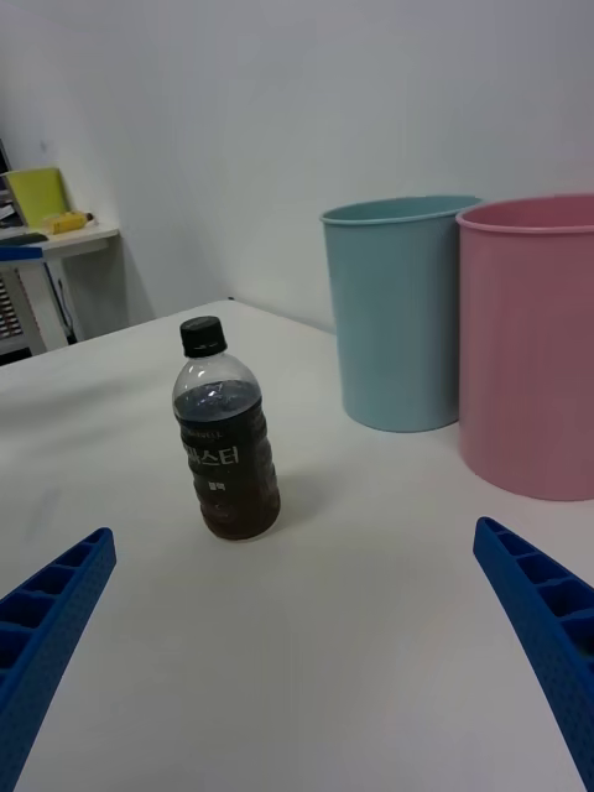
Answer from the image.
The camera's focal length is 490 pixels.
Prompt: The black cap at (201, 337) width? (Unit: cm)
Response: Roughly 3 centimetres.

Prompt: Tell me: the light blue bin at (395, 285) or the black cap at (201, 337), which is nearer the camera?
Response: The black cap.

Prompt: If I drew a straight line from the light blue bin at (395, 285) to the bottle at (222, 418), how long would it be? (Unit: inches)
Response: Roughly 8 inches.

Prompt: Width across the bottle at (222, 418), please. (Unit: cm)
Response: Roughly 6 centimetres.

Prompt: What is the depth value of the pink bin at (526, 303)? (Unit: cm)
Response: Roughly 34 centimetres.

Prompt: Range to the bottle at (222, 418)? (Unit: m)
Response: Roughly 0.35 metres.

